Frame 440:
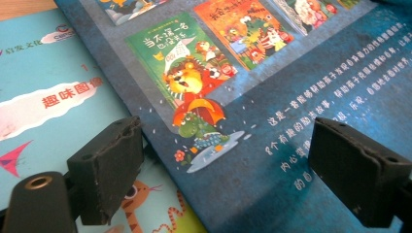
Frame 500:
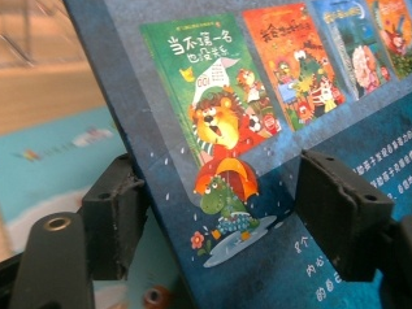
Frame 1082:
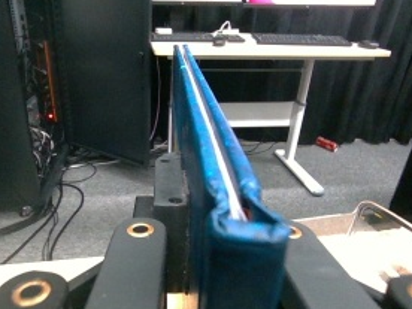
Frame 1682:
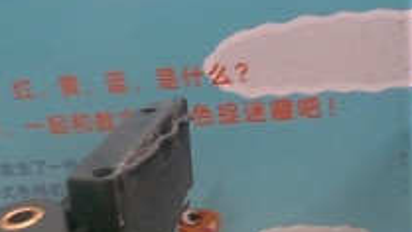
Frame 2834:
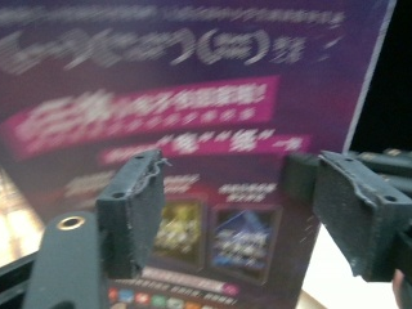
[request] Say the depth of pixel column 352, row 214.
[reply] Approx. 7.9 cm
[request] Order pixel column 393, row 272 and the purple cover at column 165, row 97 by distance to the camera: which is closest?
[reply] Pixel column 393, row 272
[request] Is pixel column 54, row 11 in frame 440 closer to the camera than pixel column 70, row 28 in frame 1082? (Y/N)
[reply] Y
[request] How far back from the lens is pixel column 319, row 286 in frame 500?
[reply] Approx. 11.3 cm
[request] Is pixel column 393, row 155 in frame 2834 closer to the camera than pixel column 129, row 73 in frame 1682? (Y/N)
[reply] N
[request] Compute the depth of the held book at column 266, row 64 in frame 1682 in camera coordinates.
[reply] Approx. 12.1 cm
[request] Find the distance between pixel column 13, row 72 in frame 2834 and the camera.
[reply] Approx. 13.9 cm
